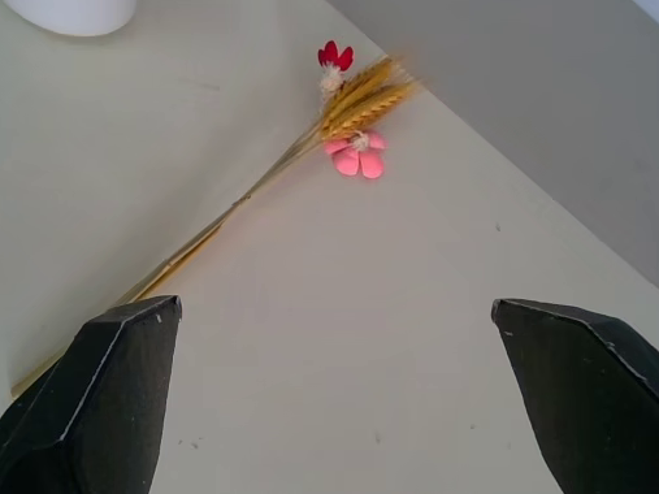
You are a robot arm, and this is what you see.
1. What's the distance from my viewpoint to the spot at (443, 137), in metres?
0.425 m
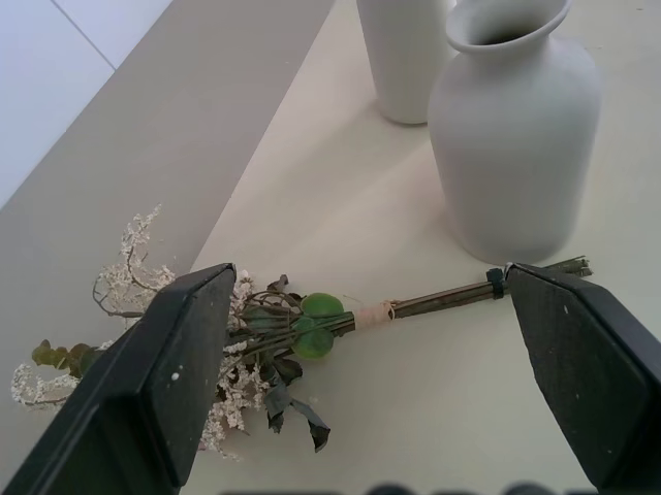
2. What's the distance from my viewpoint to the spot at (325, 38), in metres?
0.474 m
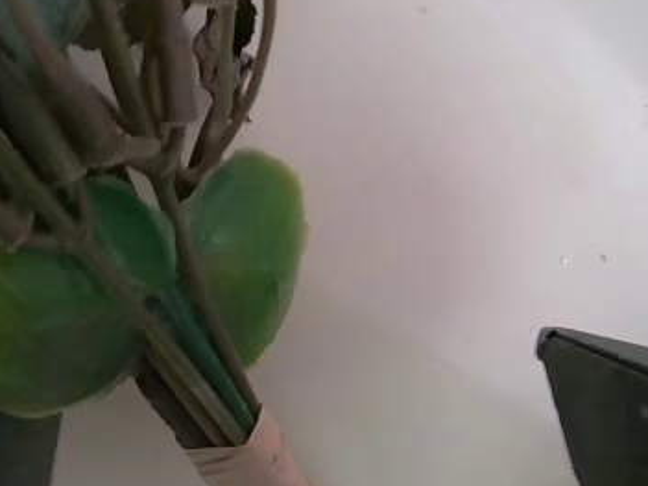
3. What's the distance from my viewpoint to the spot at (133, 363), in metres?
0.080 m
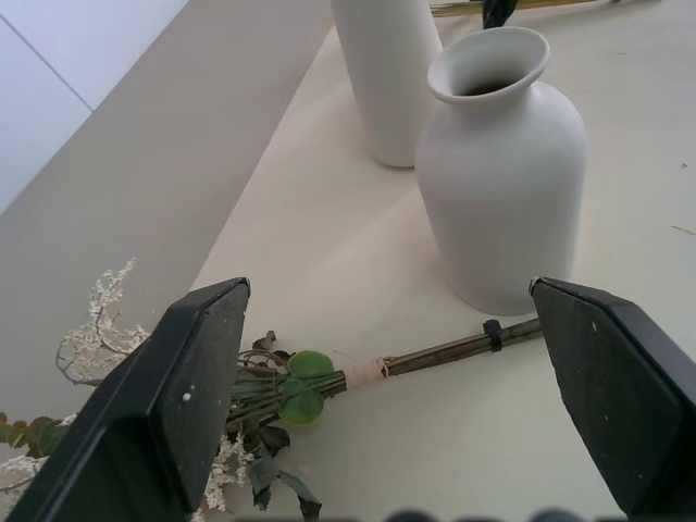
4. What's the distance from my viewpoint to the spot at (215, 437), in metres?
0.079 m
